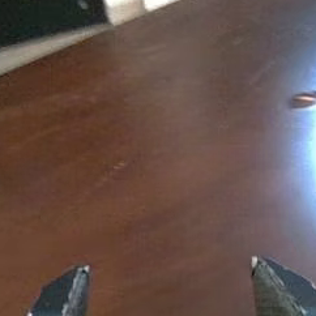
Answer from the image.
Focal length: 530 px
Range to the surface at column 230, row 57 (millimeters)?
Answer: Roughly 443 millimeters.
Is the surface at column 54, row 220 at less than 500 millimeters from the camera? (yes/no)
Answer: yes
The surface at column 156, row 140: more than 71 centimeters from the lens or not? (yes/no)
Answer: no
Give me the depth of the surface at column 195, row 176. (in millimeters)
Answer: It's 321 millimeters away.
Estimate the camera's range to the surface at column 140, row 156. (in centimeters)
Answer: 35.3 centimeters.
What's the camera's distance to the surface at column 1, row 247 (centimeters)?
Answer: 30.4 centimeters or so.
